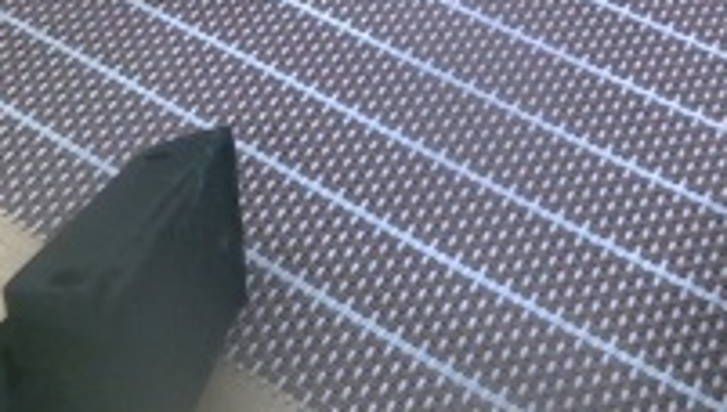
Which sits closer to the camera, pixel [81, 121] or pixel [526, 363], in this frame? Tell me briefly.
Pixel [526, 363].
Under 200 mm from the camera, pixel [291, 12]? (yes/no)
yes
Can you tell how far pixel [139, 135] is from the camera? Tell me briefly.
Roughly 121 mm.
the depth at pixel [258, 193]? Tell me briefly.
Around 115 mm.
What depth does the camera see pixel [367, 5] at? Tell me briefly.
About 128 mm from the camera.
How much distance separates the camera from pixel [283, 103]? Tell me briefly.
It's about 121 mm away.
